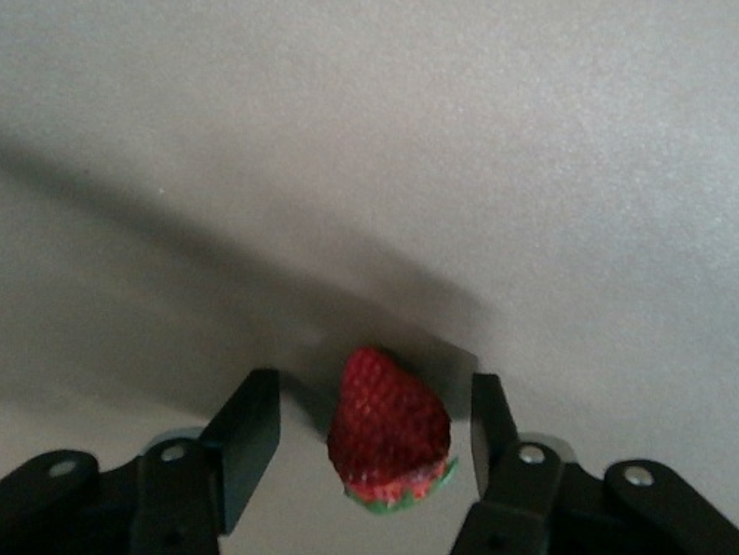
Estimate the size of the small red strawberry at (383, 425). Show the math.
True size ≈ 3.7 cm
Endpoints: (350, 356), (419, 499)
Apparent size = √((419 - 350)² + (499 - 356)²) = 159 px
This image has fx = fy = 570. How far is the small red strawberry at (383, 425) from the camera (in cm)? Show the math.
Depth = focal length · true size / apparent size = 570 · 3.7 / 159 = 13.3 cm
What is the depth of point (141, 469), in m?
0.108
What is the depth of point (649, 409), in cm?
16.2
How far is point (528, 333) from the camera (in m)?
0.151
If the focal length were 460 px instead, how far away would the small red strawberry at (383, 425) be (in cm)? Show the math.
Depth = focal length · true size / apparent size = 460 · 3.7 / 159 = 10.7 cm
